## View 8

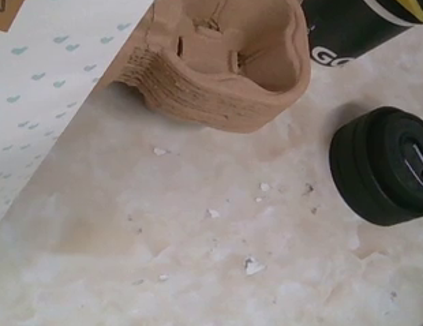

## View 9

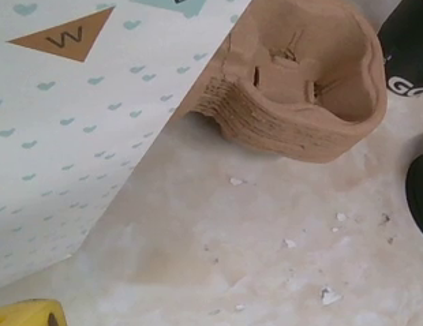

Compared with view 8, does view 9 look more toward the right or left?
left
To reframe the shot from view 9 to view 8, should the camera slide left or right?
right
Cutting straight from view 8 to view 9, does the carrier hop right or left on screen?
right
